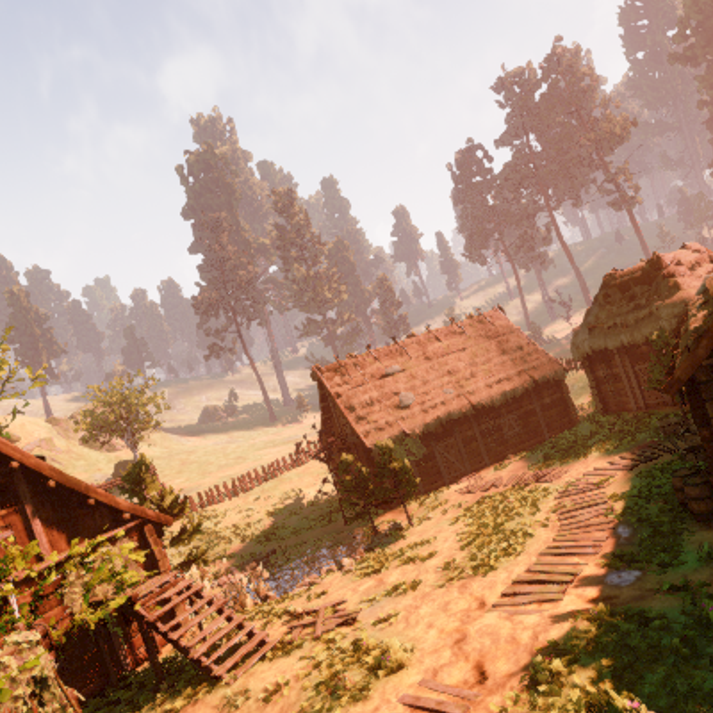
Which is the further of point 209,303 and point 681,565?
point 209,303

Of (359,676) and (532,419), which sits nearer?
(359,676)

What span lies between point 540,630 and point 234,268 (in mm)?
75597

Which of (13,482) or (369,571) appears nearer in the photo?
(13,482)

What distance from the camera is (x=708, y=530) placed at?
40.0 feet

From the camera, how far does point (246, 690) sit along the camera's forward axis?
12.1 meters

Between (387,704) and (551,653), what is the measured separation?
9.78 feet

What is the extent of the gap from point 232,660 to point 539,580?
7274mm

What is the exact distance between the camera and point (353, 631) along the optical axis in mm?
13477

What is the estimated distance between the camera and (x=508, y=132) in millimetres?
78670

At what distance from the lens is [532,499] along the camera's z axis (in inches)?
726

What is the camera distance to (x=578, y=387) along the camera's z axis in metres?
41.2

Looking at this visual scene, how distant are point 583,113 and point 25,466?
272ft

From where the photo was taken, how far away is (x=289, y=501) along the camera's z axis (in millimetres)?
36348

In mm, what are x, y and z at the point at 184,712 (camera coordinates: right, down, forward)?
(-3662, 7638, 12154)

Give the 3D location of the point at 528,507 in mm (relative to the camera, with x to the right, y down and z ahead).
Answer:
(5583, 4891, 18034)

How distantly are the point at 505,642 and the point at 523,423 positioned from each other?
21389mm

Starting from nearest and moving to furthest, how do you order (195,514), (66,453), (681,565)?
1. (681,565)
2. (195,514)
3. (66,453)

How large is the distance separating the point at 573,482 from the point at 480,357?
13.9 meters

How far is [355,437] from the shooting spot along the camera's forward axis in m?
29.9

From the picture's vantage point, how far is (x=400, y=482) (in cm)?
2306

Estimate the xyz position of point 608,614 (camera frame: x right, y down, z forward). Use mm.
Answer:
(4507, 4602, 9822)

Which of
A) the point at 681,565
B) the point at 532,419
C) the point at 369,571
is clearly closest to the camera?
the point at 681,565
